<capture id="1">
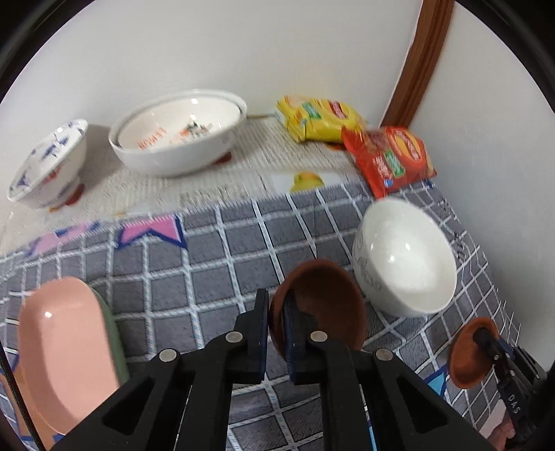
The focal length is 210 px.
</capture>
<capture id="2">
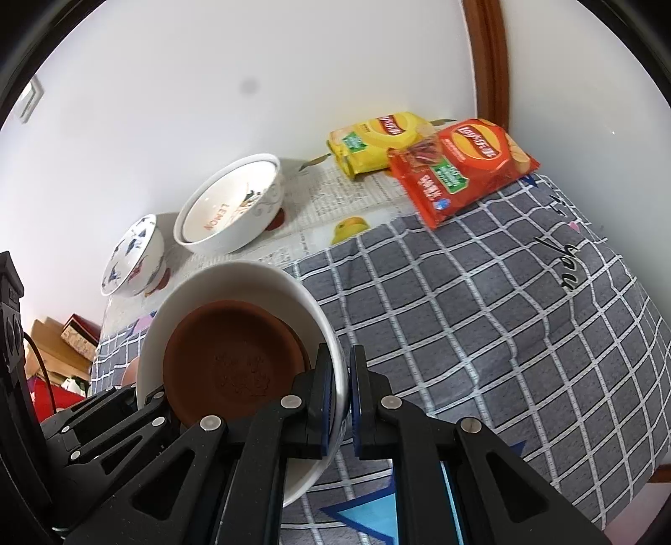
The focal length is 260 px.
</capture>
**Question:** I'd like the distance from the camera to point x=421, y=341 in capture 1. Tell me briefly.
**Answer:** Looks like 173 millimeters.

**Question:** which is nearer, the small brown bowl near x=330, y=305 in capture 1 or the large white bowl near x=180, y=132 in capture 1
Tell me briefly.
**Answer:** Looks like the small brown bowl.

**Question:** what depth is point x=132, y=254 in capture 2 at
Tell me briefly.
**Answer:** It's roughly 416 millimeters from the lens.

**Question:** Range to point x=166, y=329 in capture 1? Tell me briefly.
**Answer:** 156 millimeters or so.

